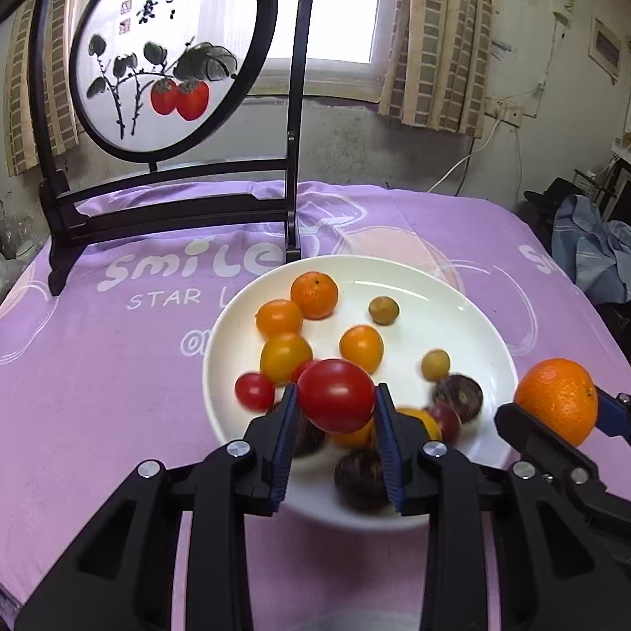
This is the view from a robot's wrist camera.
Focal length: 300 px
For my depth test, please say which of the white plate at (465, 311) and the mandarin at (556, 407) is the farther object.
white plate

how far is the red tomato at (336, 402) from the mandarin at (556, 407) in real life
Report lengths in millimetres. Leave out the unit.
89

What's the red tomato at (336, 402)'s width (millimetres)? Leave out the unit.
29

